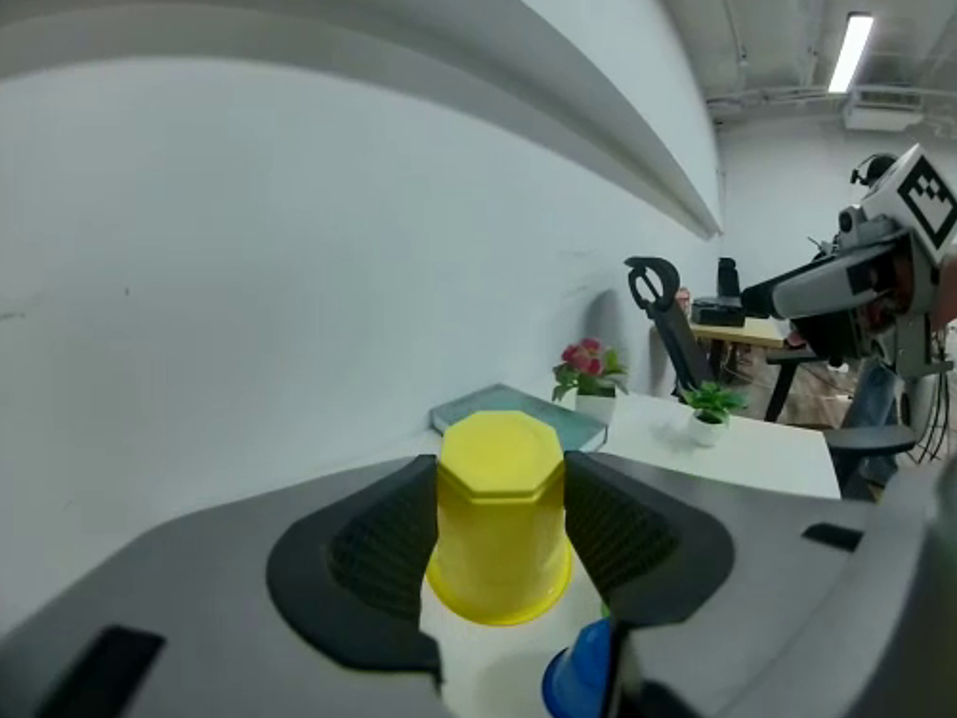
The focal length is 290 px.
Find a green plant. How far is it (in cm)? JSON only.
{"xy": [589, 369], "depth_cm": 43.8}
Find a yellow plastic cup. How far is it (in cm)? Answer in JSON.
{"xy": [499, 566], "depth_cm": 8.9}
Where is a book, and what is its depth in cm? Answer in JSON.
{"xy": [581, 432], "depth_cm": 40.0}
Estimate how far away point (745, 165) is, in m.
3.013
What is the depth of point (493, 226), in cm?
55.3
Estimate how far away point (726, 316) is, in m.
1.230
